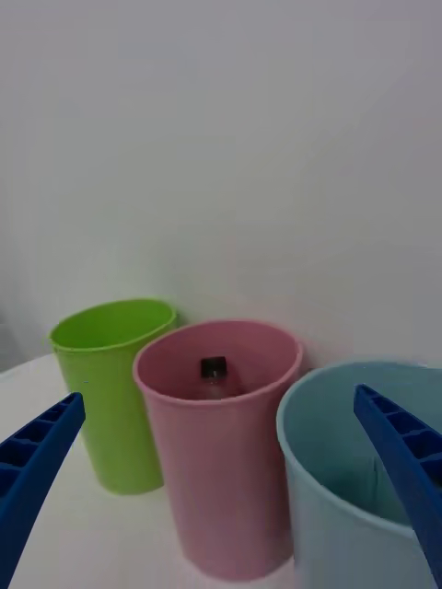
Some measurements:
Prompt: Which sits in front relative to the camera, point (64,304) or point (333,427)?
Response: point (333,427)

Prompt: the camera and point (368,53) less than 350 millimeters apart?
Response: yes

Prompt: how far apart point (299,179) and point (368,53)
Report lengths in millimeters. Just the number.
Response: 107

